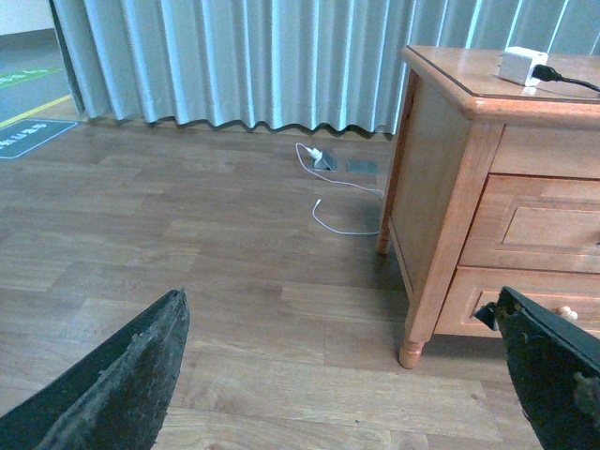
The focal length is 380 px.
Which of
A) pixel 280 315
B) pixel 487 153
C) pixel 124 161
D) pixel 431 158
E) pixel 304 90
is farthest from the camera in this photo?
pixel 304 90

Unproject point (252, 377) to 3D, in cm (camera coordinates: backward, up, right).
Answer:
(-68.8, -27.1, -8.7)

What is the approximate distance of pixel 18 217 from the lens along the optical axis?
3.696 feet

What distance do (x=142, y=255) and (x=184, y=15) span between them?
112.8 centimetres

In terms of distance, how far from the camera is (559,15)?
1.472m

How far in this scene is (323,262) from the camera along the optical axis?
99.1 centimetres

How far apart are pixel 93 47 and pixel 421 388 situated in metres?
1.855

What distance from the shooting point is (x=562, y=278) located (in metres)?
0.555

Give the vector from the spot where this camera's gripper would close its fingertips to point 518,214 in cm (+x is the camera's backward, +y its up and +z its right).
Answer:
(-39.6, 4.3, 28.5)

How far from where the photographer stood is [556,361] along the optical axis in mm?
77

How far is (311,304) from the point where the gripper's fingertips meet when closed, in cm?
77.2

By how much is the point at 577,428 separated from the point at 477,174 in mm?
441

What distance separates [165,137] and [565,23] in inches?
69.19

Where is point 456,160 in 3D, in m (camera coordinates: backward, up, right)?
(-0.474, 0.089, 0.199)

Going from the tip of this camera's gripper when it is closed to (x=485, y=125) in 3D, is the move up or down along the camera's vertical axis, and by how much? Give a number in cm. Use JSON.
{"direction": "up", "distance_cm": 14.3}

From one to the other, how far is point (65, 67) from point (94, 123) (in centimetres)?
30.1

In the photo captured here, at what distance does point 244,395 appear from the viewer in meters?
0.658

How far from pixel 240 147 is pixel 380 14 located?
80.4cm

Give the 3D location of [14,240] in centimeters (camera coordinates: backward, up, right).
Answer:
(-102.6, -2.7, -79.0)

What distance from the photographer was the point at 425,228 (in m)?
0.609

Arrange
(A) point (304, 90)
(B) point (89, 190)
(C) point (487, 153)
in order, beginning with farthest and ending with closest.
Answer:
(A) point (304, 90) > (B) point (89, 190) > (C) point (487, 153)

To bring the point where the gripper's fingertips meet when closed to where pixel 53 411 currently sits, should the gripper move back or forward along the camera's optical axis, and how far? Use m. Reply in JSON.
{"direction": "back", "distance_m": 0.042}

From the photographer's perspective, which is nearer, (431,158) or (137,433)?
(137,433)

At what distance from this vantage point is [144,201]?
123.1 centimetres

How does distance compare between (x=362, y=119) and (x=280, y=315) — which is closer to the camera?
(x=280, y=315)

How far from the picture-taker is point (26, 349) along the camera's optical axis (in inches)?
28.57

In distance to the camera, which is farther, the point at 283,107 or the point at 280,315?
the point at 283,107
